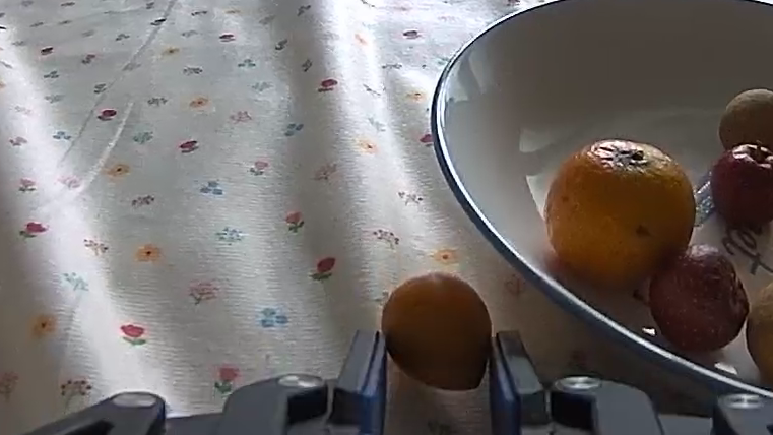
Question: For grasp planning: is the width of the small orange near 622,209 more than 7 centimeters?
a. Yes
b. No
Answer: b.

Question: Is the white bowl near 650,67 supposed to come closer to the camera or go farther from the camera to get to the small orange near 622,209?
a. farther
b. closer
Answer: b.

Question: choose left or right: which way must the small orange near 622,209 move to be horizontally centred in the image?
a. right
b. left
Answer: b.

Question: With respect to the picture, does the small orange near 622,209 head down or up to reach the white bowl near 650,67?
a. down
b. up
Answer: b.

